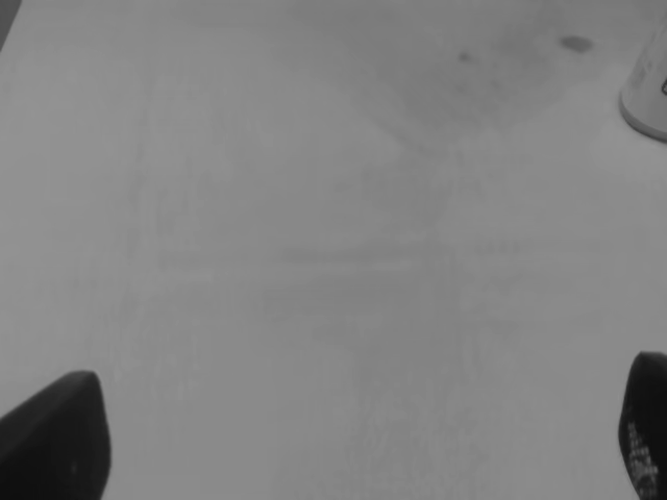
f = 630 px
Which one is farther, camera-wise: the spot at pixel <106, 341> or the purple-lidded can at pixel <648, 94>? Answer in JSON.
{"answer": "purple-lidded can at pixel <648, 94>"}
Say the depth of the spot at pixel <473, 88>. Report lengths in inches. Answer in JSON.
{"answer_in": 19}
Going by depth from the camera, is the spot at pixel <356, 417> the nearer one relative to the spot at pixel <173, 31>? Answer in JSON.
{"answer": true}
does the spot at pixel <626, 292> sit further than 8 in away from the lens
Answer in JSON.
{"answer": true}
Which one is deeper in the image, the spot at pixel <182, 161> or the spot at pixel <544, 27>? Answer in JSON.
{"answer": "spot at pixel <544, 27>"}
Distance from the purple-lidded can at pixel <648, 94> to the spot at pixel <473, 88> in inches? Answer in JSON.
{"answer_in": 5}
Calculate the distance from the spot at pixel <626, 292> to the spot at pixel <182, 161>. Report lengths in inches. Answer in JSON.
{"answer_in": 12}
